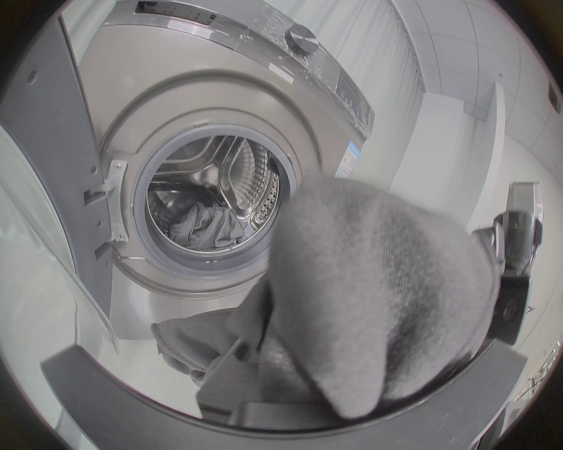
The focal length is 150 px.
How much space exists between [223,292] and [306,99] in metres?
0.463

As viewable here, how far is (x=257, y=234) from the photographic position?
42.3 centimetres

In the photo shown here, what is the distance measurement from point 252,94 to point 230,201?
412mm

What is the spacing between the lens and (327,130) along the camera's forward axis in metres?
0.272

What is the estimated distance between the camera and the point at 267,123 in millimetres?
220

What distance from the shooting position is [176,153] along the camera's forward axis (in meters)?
0.378

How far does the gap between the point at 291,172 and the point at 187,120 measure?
0.197 meters

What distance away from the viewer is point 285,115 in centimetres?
22.2

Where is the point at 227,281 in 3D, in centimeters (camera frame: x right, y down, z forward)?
(-13.4, 14.3, 35.4)

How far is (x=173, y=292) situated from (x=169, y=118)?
0.335 m

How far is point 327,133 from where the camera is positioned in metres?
0.275

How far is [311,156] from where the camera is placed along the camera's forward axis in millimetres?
294

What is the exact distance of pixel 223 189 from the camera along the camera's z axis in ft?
1.671

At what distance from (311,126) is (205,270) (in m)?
0.373

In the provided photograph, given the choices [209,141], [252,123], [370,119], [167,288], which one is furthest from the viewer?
[209,141]

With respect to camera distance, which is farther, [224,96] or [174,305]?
[174,305]

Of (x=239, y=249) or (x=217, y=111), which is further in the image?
(x=239, y=249)

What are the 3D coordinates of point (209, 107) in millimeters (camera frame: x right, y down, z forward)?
(-99, -161, 165)

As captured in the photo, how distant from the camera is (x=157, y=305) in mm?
268

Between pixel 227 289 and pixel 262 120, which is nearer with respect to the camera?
pixel 262 120

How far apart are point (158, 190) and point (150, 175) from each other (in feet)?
1.073

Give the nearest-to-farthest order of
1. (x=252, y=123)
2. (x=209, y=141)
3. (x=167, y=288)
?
(x=252, y=123), (x=167, y=288), (x=209, y=141)

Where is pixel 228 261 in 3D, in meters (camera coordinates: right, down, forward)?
(-0.133, 0.094, 0.369)
